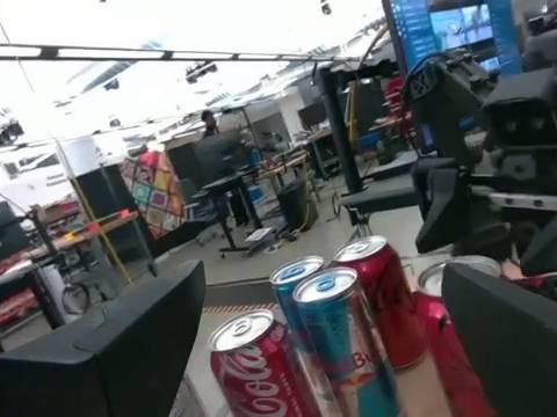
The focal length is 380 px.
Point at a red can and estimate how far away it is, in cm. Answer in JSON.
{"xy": [366, 255], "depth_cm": 34.4}
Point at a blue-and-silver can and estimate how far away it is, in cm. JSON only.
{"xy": [306, 265], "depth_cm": 33.9}
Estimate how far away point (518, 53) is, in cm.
119.3
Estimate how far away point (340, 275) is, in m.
0.291
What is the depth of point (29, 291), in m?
3.027
